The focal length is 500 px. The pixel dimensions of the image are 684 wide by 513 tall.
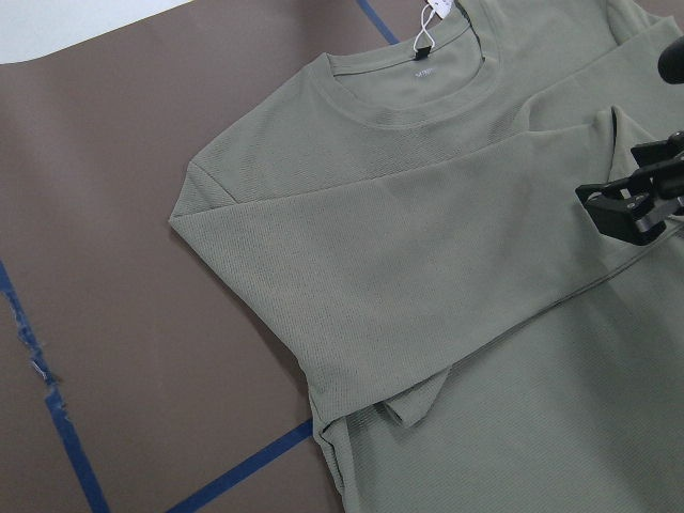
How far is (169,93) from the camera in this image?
44.4cm

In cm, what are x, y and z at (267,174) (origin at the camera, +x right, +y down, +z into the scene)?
(-6.3, -7.2, 42.1)

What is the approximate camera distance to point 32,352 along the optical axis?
0.352 meters

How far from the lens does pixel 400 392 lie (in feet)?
1.173

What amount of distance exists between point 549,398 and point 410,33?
0.364 meters

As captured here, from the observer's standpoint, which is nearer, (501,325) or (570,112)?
(501,325)

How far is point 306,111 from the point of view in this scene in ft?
1.471

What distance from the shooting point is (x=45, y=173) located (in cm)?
40.4

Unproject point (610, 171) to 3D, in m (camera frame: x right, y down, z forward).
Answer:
(0.245, -0.080, 0.454)

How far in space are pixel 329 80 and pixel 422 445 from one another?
1.067 feet

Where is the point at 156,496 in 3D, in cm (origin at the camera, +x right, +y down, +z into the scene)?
(-12.2, 15.6, 32.5)

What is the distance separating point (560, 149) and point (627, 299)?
0.484 ft

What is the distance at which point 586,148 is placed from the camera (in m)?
0.461

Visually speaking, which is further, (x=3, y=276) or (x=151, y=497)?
(x=3, y=276)

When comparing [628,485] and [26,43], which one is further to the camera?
[26,43]

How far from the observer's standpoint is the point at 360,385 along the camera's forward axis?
358 millimetres

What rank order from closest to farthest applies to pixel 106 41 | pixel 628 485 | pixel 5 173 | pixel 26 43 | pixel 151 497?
pixel 151 497 < pixel 628 485 < pixel 5 173 < pixel 106 41 < pixel 26 43

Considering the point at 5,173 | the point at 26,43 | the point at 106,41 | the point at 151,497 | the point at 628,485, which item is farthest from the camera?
the point at 26,43

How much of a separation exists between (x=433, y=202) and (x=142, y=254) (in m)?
0.240

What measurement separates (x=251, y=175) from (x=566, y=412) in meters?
0.308

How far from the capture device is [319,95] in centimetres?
45.6

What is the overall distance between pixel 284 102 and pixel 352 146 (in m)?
0.075

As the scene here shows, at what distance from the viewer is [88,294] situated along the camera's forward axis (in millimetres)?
371
